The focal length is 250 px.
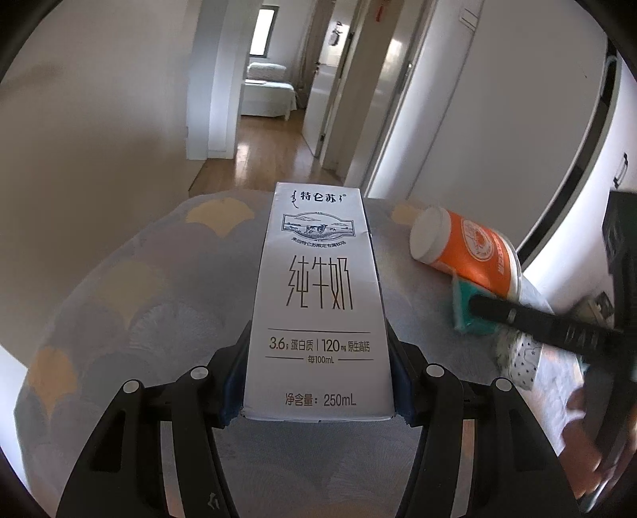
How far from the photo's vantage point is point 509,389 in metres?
0.056

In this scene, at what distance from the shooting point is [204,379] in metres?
0.068

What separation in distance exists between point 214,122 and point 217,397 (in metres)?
2.171

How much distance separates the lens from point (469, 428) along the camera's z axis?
0.385ft

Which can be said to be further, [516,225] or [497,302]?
[516,225]

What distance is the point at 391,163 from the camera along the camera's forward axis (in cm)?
89.3

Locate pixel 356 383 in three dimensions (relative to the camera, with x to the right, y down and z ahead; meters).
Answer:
(0.014, 0.043, 0.080)

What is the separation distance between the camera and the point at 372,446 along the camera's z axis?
10.8 centimetres

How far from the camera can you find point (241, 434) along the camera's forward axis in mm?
99

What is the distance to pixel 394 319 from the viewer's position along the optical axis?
17.1 centimetres

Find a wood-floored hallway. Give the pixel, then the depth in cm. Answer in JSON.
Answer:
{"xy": [270, 144], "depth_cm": 236.6}

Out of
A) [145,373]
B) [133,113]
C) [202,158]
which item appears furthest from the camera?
[202,158]

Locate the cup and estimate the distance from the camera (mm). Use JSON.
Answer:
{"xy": [473, 251], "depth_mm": 187}

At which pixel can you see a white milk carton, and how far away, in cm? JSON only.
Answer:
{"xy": [318, 295], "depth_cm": 10.2}

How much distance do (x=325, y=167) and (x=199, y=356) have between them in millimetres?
2257

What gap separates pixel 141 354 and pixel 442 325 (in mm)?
214

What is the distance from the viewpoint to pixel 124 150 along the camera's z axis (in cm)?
40.3

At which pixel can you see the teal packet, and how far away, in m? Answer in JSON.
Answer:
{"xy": [463, 306], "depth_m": 0.167}

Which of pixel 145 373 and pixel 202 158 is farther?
pixel 202 158

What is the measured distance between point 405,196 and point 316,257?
1027 millimetres

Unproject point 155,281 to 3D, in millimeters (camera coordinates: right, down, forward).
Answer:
(-112, 12, 140)

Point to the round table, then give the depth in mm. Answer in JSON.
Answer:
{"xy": [159, 279], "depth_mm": 143}
